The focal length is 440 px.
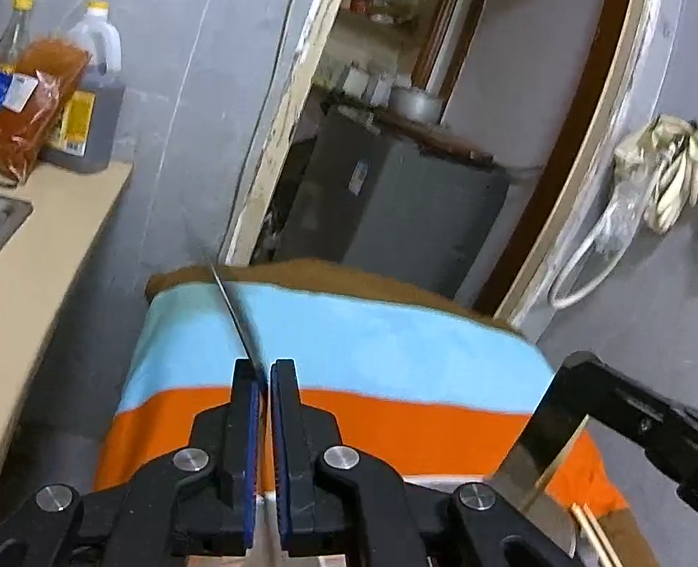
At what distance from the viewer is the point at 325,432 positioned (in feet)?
0.310

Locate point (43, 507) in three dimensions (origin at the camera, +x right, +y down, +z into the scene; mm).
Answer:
(-52, 42, 57)

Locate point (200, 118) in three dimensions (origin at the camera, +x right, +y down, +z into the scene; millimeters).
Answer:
(-231, -265, 640)

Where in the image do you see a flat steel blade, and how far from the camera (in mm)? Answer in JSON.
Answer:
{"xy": [541, 458], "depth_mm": 168}

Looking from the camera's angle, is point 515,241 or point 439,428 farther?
point 515,241

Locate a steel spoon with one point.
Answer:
(234, 312)

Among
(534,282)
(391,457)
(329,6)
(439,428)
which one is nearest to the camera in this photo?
(391,457)

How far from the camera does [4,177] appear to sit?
17.12 inches

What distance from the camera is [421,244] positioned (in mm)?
1351

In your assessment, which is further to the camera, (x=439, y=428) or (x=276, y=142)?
(x=276, y=142)

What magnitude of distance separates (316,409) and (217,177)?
67.1cm

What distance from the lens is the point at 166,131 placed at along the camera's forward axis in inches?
24.92

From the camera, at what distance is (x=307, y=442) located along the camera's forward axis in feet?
0.291

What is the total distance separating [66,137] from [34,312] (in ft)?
1.093

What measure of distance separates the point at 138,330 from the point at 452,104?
1600 mm

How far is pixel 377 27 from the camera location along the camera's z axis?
1.850 m

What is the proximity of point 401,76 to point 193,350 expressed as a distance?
1.926 meters

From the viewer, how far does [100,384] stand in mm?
851

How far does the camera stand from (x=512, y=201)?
138.8 centimetres

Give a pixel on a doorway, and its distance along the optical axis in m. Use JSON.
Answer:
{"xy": [448, 83], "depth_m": 1.820}
